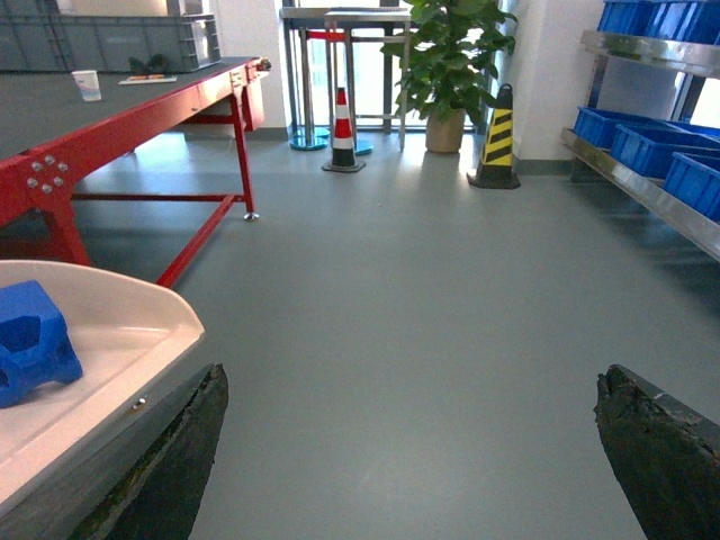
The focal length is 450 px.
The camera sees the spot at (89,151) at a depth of 43.6 in.
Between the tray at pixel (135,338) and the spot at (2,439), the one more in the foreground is the spot at (2,439).
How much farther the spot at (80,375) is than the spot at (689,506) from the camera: 8.1 in.
